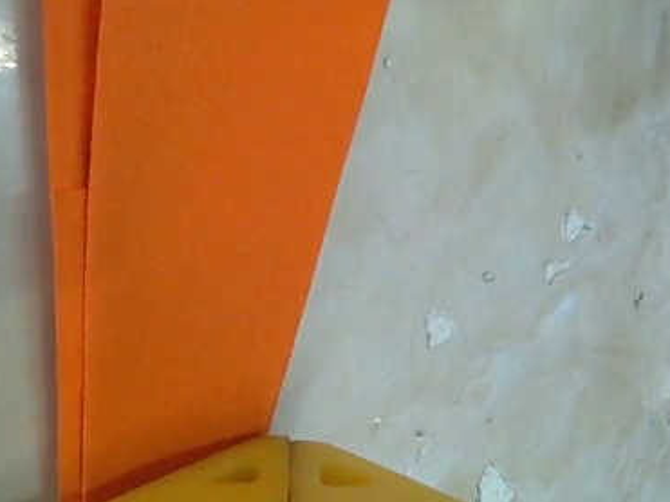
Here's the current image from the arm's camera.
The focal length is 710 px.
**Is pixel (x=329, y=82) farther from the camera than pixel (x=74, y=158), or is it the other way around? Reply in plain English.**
In terms of distance to the camera, between pixel (x=329, y=82) and pixel (x=74, y=158) the larger belongs to pixel (x=329, y=82).

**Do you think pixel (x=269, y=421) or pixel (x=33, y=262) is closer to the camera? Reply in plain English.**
Between pixel (x=33, y=262) and pixel (x=269, y=421), the nearer to the camera turns out to be pixel (x=33, y=262).

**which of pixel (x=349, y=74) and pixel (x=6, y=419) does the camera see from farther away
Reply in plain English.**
Out of pixel (x=349, y=74) and pixel (x=6, y=419), the one further from the camera is pixel (x=349, y=74).

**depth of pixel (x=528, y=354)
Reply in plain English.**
The camera sees pixel (x=528, y=354) at a depth of 14.5 cm.

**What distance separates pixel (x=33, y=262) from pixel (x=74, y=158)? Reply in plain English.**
Pixel (x=33, y=262) and pixel (x=74, y=158) are 1.1 cm apart.

